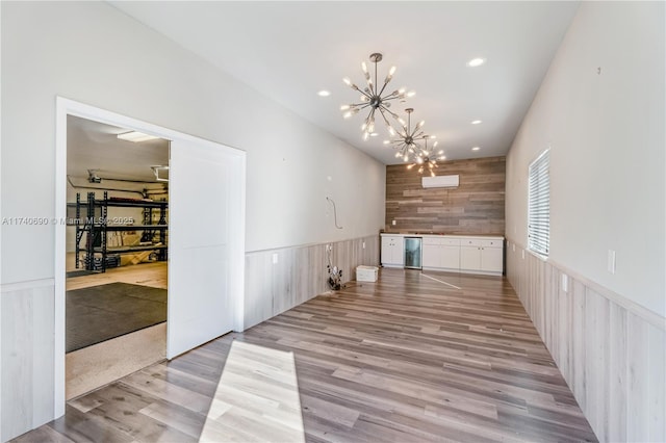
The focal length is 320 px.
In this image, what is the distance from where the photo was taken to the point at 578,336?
7.58ft

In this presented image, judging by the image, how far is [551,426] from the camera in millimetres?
2037

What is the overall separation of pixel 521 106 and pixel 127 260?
33.8ft

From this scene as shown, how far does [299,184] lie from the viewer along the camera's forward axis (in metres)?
4.91

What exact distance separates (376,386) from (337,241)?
3808mm

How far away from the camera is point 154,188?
11.2 m

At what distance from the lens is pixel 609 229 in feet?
5.97

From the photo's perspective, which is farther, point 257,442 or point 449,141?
point 449,141

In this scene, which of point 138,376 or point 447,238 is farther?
point 447,238

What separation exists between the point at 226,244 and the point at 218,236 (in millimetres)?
169

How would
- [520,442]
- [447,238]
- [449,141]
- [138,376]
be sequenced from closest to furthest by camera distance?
[520,442], [138,376], [449,141], [447,238]

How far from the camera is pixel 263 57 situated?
315cm

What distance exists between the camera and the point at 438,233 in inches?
330

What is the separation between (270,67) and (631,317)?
345 cm

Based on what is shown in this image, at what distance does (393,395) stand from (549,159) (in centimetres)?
271

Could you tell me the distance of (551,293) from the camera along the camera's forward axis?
10.2ft

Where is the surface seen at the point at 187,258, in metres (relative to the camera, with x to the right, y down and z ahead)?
(-1.43, 0.36, 3.15)

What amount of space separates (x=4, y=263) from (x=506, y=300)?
19.3 ft

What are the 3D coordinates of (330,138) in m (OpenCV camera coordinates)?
(-0.05, -1.52, 5.89)

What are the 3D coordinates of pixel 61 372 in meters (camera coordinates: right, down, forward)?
(-1.83, 1.02, 2.16)

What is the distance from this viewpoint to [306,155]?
512 cm

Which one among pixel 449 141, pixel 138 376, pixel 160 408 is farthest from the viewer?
pixel 449 141

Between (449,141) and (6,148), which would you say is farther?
(449,141)
